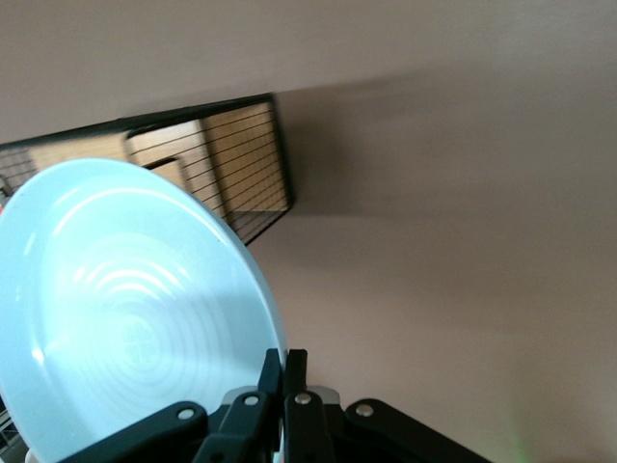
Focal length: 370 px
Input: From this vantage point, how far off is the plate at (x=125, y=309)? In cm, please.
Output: about 19.1 cm
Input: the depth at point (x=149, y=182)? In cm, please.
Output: about 16.1 cm
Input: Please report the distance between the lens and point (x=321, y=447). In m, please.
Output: about 0.088 m
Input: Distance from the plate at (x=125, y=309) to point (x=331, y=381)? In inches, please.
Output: about 21.9 in
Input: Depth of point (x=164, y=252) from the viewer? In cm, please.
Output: about 17.5 cm
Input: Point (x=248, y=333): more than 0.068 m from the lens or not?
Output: yep
